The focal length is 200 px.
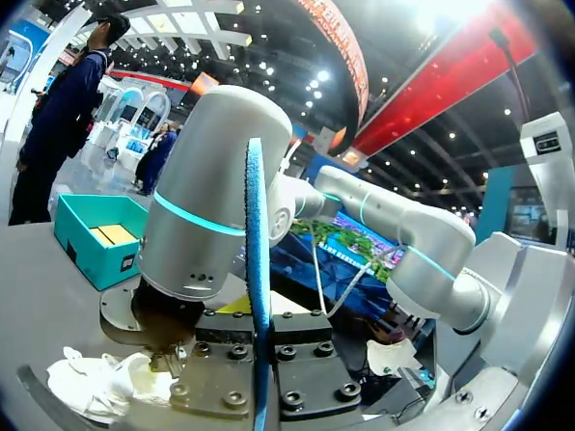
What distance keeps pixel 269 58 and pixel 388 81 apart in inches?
114.91

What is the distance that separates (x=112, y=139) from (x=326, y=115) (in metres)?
5.757

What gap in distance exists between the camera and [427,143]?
4017mm

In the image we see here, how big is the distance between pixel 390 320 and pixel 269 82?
654.0 cm

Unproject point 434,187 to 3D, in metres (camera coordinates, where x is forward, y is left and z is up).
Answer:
(5.304, -4.769, 0.907)

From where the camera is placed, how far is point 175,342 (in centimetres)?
16.3

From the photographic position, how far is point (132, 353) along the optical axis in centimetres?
25.8

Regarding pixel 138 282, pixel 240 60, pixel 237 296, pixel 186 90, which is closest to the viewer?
pixel 138 282

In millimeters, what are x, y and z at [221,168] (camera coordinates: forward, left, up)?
(136, 46, 34)

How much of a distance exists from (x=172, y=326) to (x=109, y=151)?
523.9 centimetres

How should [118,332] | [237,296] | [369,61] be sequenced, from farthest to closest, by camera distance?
1. [369,61]
2. [237,296]
3. [118,332]

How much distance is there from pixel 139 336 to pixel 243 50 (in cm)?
610.1

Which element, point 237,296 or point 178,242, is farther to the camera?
point 237,296

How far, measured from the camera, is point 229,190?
14.3 centimetres

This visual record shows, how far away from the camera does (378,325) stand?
9.573 ft

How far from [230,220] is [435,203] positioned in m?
7.221

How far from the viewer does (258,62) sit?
433.4cm

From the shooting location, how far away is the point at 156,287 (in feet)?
0.465

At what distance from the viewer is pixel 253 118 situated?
0.452ft

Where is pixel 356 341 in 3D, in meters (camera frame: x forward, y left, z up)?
(2.358, -1.002, -1.760)

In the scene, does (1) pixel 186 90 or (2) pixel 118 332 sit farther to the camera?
(1) pixel 186 90

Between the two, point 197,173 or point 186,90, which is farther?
point 186,90

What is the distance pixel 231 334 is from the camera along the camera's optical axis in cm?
7.2
